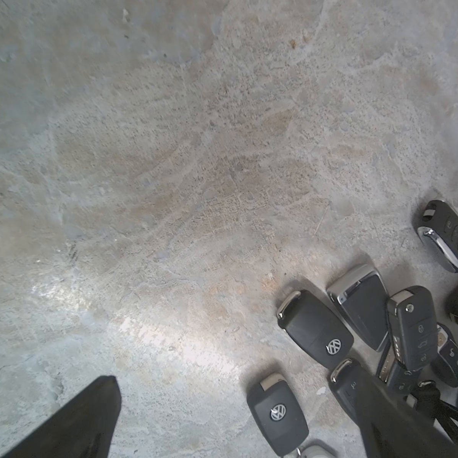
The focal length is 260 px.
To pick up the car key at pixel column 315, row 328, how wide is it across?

Close to 1.3 inches.

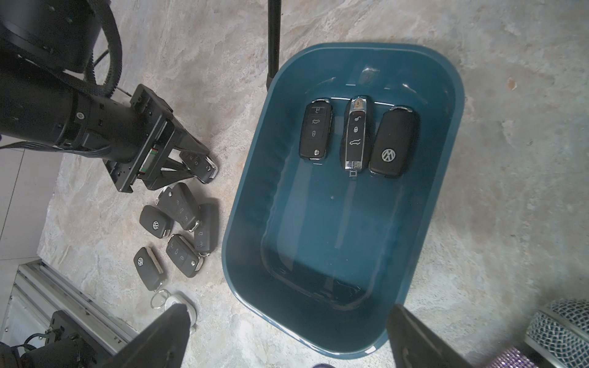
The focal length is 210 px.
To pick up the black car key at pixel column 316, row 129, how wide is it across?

Close to 1.3 inches.

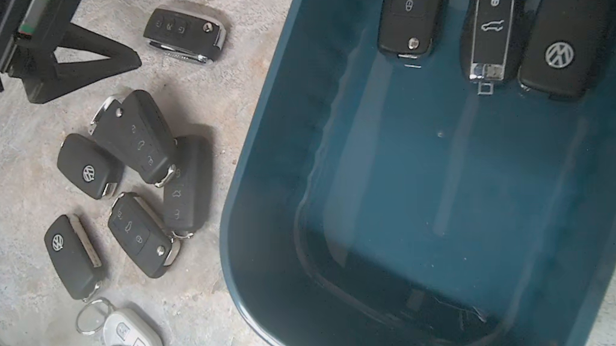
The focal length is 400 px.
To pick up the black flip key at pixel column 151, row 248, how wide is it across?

Close to 1.4 inches.

